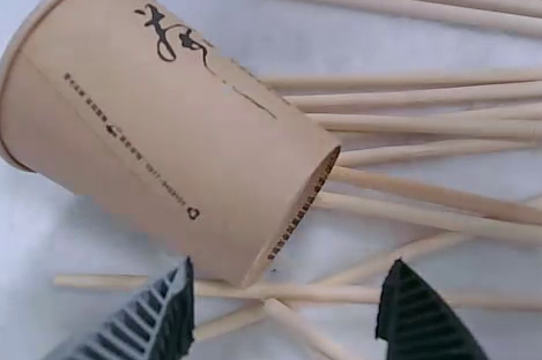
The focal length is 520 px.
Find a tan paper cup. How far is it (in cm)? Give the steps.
Pixel: (114, 102)
Edge pixels: (103, 206), (213, 47)
Apparent size = √((213 − 103)² + (206 − 47)²) = 193 px
Physical size ≈ 4.9 cm
Distance from the camera = focal length × physical size / apparent size = 520 × 4.9 / 193 = 13.2 cm
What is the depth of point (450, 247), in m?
0.158
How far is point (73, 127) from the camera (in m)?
0.126
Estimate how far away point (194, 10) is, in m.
0.207
